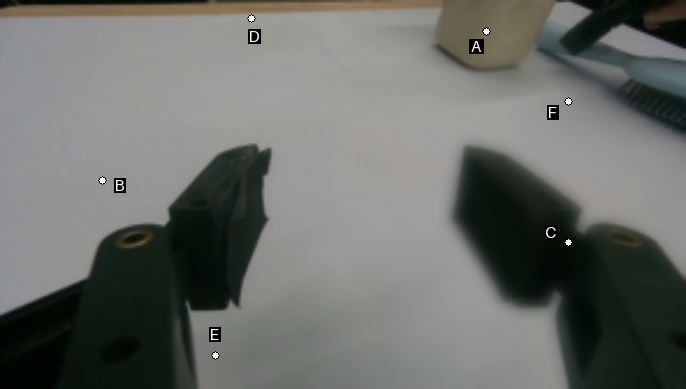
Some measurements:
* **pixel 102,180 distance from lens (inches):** 7.1
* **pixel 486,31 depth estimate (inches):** 12.5
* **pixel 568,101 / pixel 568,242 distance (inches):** 12.4
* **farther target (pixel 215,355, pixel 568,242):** pixel 215,355
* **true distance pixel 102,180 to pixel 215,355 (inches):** 4.5
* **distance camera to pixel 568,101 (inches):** 12.9
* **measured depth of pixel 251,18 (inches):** 14.8
